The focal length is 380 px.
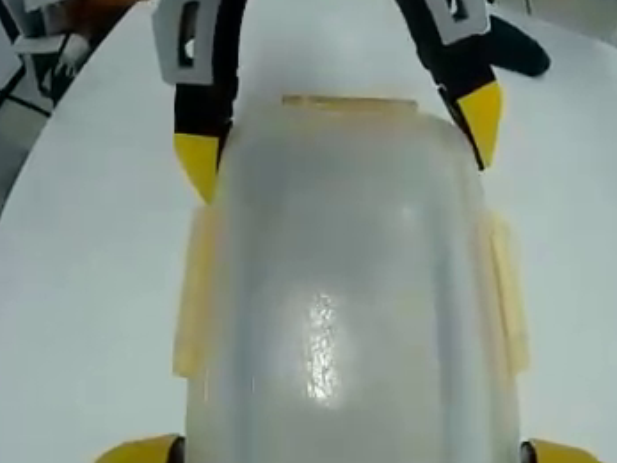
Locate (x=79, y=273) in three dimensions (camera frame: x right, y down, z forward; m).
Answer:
(-0.148, 0.024, 0.207)

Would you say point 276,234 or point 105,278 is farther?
point 105,278

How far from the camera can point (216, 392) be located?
5.36 inches

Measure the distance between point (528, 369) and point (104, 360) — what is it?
239mm

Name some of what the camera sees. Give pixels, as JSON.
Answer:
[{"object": "yellow latches", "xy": [196, 296]}]

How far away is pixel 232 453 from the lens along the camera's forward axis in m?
0.125

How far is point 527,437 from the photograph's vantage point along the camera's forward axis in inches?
5.99

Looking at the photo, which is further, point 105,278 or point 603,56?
point 603,56

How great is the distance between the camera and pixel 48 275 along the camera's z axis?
207 millimetres

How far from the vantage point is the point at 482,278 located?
0.154 meters

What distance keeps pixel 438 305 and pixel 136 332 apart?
15.9cm

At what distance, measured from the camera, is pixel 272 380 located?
0.458ft

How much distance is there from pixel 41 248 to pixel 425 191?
0.829 ft

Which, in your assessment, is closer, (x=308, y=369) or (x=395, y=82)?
(x=308, y=369)

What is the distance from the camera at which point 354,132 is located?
0.179m

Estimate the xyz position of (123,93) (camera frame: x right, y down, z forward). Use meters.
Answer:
(-0.168, -0.126, 0.293)

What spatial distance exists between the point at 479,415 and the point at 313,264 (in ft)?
0.313

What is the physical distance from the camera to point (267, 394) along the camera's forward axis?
0.449ft
